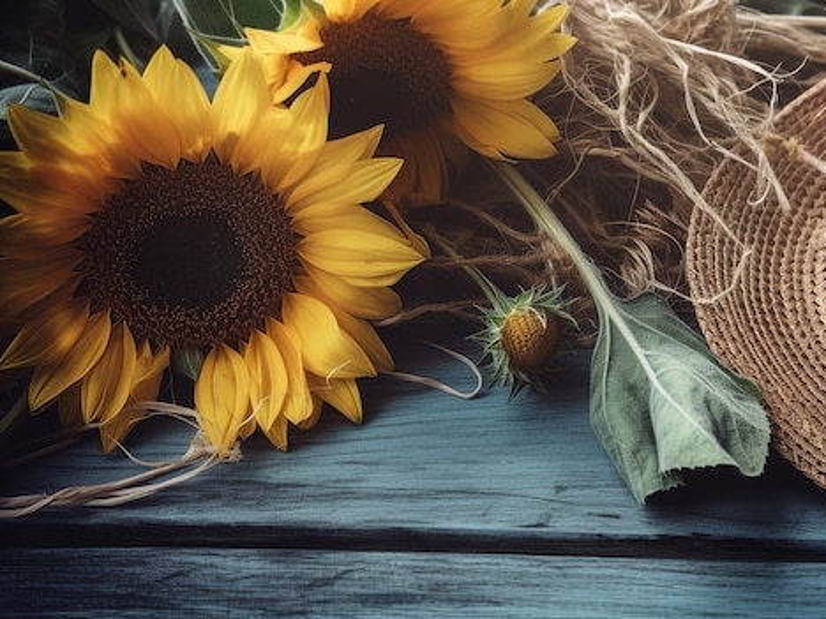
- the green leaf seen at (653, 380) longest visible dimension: 8 inches
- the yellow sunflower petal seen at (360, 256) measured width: 1 inch
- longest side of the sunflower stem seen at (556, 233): 4 inches
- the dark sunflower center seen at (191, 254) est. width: 4 inches
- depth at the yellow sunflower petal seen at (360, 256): 33 inches
